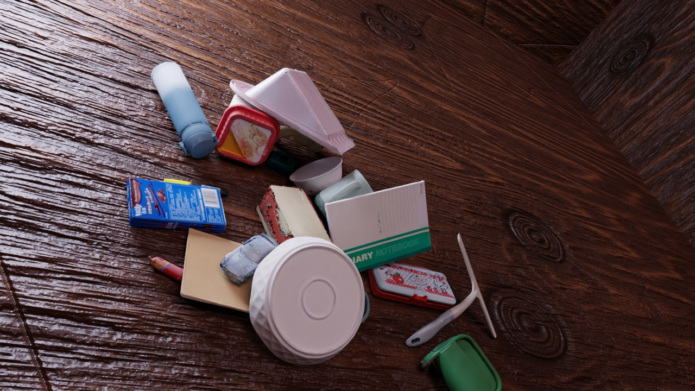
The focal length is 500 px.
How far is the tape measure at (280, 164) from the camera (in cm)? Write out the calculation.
Edge pixels: (268, 156), (293, 169)
Actual size ~ 6.1 cm
Size in the image = sqrt((293 - 268)**2 + (169 - 156)**2) = 28 px
Depth = focal length * actual size / size in the image = 500 * 6.1 / 28 = 108.9 cm
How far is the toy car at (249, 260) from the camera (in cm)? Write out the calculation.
Edge pixels: (227, 277), (269, 235)
Actual size ~ 9.9 cm
Size in the image = sqrt((269 - 227)**2 + (277 - 235)**2) = 59 px
Depth = focal length * actual size / size in the image = 500 * 9.9 / 59 = 83.9 cm
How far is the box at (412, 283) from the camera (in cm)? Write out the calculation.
Edge pixels: (369, 277), (453, 293)
Actual size ~ 17.7 cm
Size in the image = sqrt((453 - 369)**2 + (293 - 277)**2) = 86 px
Depth = focal length * actual size / size in the image = 500 * 17.7 / 86 = 102.9 cm
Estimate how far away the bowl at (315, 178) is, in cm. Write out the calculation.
Edge pixels: (296, 186), (341, 159)
Actual size ~ 11.3 cm
Size in the image = sqrt((341 - 296)**2 + (186 - 159)**2) = 52 px
Depth = focal length * actual size / size in the image = 500 * 11.3 / 52 = 108.7 cm
